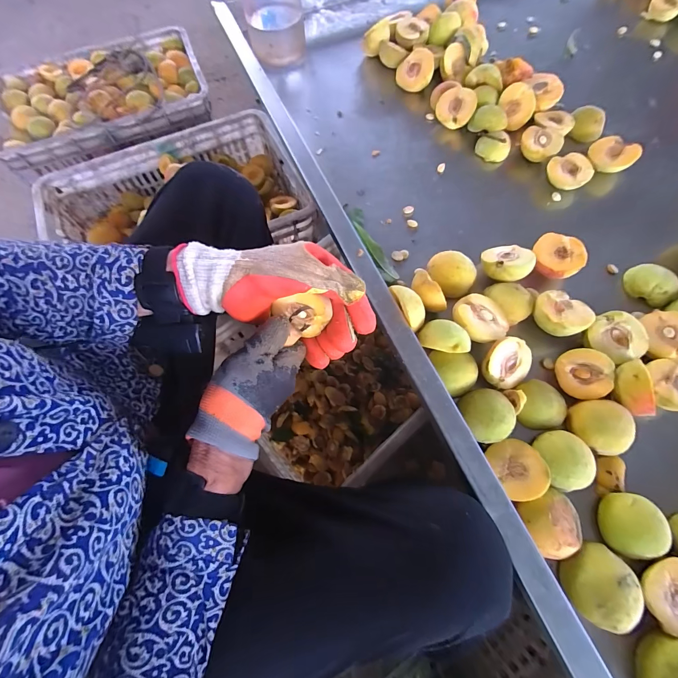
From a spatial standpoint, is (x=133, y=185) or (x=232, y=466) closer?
(x=232, y=466)

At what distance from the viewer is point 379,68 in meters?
0.63

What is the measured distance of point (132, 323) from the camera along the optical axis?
32.2 centimetres

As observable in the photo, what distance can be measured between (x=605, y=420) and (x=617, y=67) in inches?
26.57

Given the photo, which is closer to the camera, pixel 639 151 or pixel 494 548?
pixel 494 548

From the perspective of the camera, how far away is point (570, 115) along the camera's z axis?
1.749 feet

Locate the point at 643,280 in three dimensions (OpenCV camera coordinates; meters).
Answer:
(0.384, -0.074, 0.422)

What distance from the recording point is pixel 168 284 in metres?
0.30

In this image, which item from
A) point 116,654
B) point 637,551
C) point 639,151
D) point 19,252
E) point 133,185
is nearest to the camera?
point 116,654

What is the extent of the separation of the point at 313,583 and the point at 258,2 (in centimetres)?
88.6

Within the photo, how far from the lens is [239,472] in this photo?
30.3cm

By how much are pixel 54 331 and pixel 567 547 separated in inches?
20.17

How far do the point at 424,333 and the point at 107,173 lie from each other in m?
0.81

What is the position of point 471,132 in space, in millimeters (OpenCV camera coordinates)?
(215, -333, 541)

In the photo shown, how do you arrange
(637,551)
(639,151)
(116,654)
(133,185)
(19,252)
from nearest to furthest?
1. (116,654)
2. (19,252)
3. (637,551)
4. (639,151)
5. (133,185)

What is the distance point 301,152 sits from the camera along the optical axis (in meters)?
0.48

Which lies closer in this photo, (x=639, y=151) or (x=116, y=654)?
(x=116, y=654)

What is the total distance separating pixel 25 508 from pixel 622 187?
767 millimetres

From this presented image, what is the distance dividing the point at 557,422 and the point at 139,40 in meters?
1.32

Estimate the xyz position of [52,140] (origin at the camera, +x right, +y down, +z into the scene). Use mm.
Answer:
(-655, -453, 767)

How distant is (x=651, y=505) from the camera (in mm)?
319

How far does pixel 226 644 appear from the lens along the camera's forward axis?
26.2 cm

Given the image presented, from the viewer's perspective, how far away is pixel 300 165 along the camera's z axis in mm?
476
